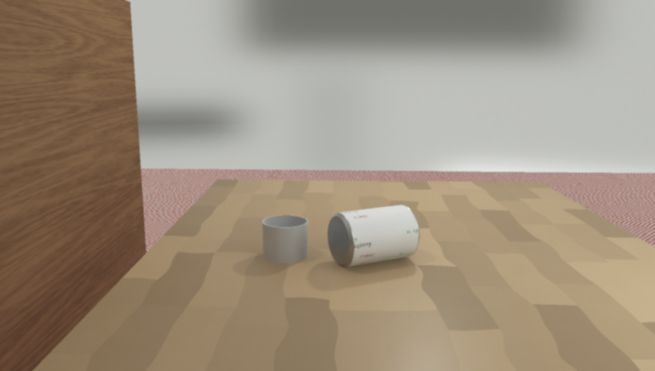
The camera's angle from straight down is 78 deg.
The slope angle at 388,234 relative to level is 73 deg.
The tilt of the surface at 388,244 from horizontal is 85 deg.
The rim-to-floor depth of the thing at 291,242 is 4.9cm.
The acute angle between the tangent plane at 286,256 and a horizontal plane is 88 deg.
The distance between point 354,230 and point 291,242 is 9.6cm.
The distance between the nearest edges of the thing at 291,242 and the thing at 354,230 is 2.9cm.
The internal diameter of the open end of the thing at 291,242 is 6.2cm.
